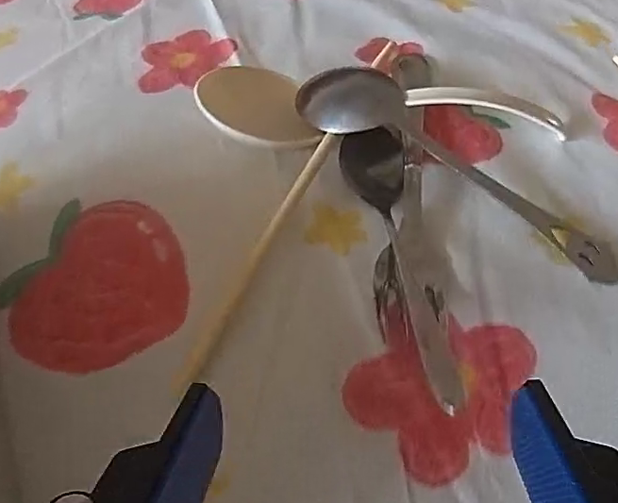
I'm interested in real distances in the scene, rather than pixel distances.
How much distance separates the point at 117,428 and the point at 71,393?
23 millimetres

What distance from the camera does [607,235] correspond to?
22.4 centimetres

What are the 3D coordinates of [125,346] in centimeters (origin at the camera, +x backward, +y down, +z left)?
(-20.2, 3.4, 6.7)

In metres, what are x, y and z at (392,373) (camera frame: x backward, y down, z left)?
(-0.194, 0.042, -0.028)

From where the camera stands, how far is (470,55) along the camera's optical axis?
0.29 m

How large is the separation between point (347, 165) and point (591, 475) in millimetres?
178

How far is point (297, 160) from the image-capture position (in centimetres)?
25.1

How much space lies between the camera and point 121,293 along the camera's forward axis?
0.707ft

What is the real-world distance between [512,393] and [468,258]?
5.7cm

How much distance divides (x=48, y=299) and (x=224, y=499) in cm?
10.5

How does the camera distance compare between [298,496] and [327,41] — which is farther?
[327,41]

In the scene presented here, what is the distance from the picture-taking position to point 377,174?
24.0cm

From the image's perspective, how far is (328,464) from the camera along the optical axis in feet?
0.58

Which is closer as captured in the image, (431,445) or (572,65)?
(431,445)

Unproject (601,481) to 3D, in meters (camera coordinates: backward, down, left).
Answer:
(-0.078, 0.037, -0.045)

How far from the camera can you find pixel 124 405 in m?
0.19

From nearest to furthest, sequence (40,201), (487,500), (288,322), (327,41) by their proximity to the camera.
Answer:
(487,500) < (288,322) < (40,201) < (327,41)

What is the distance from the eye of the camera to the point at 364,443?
18.0 cm

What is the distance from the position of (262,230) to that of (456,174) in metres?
0.09

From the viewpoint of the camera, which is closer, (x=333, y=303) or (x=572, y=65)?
(x=333, y=303)

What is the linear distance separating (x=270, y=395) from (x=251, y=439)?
1.6 cm

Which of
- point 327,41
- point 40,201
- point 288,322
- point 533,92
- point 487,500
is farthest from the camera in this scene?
point 327,41

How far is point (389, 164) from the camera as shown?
241mm
